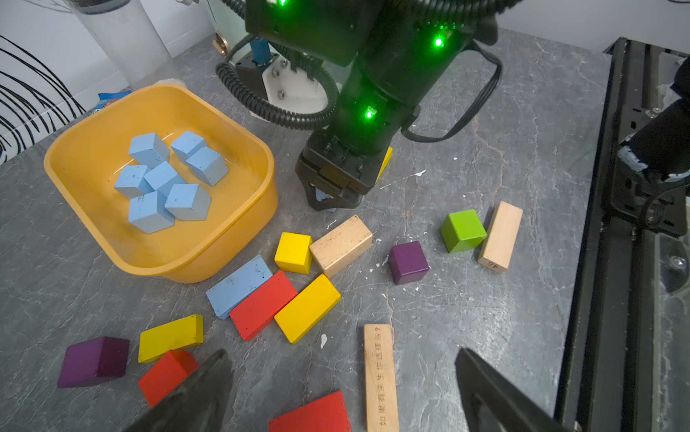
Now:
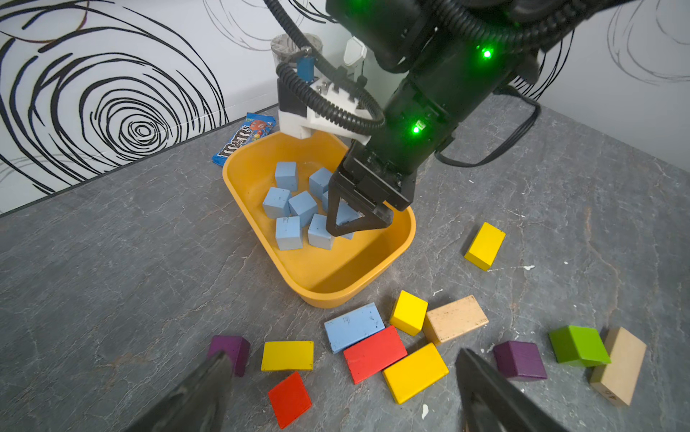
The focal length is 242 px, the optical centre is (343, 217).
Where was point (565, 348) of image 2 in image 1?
[450, 236]
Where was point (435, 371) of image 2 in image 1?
[328, 300]
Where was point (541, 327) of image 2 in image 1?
[433, 225]
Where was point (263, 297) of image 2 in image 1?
[141, 288]
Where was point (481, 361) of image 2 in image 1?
on the gripper
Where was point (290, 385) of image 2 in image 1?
[163, 366]
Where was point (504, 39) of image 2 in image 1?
moved
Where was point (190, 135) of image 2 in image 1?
[36, 138]
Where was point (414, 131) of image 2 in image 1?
moved
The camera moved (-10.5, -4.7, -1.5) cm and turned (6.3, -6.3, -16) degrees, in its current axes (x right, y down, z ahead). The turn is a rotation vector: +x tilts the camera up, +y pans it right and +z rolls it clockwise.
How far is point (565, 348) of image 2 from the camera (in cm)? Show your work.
Same point in image 1: (450, 236)
Lens distortion: small, but non-square pixels can throw off triangulation
Depth ≈ 25.1 cm
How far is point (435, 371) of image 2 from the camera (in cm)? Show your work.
Same point in image 1: (328, 300)
Lens distortion: small, but non-square pixels can throw off triangulation
Depth ≈ 23.7 cm
